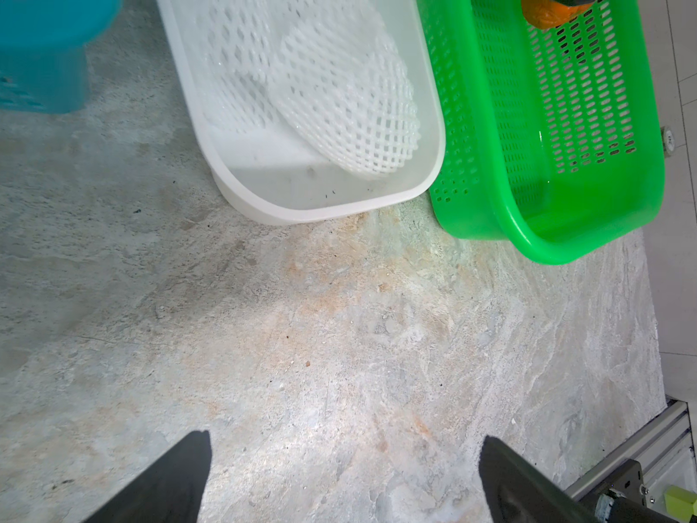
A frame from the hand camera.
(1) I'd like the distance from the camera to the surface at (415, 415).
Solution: It's about 9.9 inches away.
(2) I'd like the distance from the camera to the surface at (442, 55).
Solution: It's about 8.2 inches away.
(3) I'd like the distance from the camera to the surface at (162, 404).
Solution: It's about 6.8 inches away.
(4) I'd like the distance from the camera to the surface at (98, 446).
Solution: It's about 6.2 inches away.
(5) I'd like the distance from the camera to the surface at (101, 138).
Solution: It's about 6.7 inches away.
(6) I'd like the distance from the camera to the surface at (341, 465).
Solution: It's about 8.5 inches away.
